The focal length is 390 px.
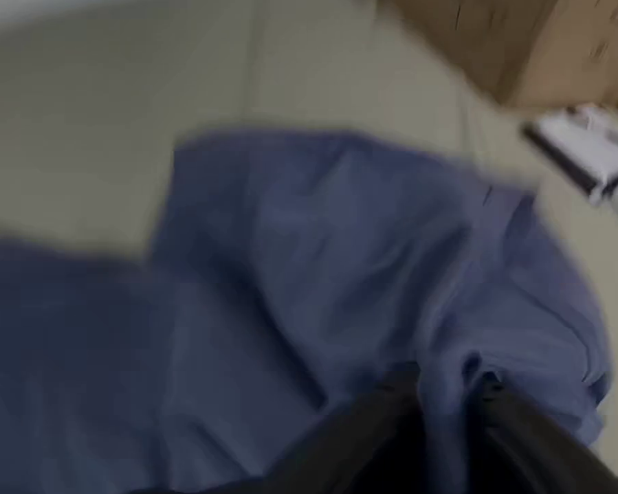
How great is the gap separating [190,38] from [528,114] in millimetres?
546

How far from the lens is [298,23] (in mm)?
598

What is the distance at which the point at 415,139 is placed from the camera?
0.444 metres

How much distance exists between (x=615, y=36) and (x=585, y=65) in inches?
2.82

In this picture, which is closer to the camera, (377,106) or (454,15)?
(377,106)

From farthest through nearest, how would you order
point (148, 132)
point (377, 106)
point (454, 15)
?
point (454, 15)
point (377, 106)
point (148, 132)

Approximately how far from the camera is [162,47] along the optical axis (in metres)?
0.529

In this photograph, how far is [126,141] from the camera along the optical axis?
0.410 m

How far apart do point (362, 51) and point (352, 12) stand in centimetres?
16.1

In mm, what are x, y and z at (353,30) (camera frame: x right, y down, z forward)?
(58, -367, 599)

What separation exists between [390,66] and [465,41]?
0.143 meters

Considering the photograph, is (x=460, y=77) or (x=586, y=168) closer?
(x=586, y=168)

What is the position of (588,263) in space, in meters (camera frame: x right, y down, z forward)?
(0.304, 0.027, 0.355)

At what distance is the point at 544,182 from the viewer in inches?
16.58

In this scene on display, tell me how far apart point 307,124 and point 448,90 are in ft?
0.779

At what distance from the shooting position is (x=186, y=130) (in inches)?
16.72

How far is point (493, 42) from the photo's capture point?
47.8 cm

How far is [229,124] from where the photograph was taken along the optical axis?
1.423 ft

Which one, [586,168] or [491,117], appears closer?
[586,168]

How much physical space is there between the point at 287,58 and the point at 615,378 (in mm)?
575

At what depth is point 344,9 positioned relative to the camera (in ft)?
2.147

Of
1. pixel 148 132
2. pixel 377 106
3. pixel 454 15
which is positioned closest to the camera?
pixel 148 132

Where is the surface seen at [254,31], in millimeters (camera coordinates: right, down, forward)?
(-107, -333, 568)
